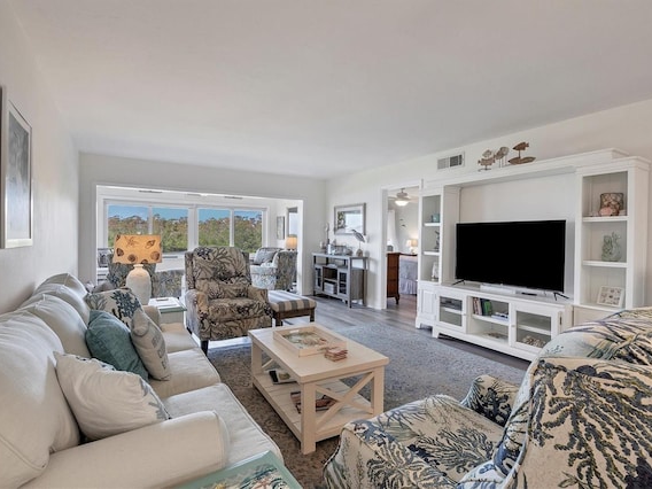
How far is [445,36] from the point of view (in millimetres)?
1953

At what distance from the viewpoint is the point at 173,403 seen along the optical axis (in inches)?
58.1

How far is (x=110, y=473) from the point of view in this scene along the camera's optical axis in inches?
33.8

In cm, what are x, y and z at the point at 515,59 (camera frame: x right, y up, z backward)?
(122, 119, -219)

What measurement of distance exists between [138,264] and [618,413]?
12.4 ft

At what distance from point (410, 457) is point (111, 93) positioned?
3.31 metres

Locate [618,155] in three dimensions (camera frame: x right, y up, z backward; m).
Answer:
(2.44, 0.74, -2.84)

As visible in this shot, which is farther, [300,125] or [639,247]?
[300,125]

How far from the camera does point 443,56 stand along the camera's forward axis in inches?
85.6

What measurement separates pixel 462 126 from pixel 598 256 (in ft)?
5.76

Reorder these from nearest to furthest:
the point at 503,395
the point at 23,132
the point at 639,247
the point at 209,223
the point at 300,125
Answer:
the point at 503,395 → the point at 23,132 → the point at 639,247 → the point at 300,125 → the point at 209,223

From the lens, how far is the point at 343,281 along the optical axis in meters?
6.06

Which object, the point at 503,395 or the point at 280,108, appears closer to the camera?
the point at 503,395

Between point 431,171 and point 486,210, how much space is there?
3.22ft

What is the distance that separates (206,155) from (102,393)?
4.41 m

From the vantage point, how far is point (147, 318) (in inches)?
66.2

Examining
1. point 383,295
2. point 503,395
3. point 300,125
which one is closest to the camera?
point 503,395

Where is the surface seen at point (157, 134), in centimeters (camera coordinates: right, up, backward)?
(-195, 127, -394)

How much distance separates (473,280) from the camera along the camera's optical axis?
13.0 feet

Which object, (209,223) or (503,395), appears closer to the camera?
(503,395)

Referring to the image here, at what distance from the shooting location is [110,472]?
0.86 m

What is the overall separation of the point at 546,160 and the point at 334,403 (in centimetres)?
292

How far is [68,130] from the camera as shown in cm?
374
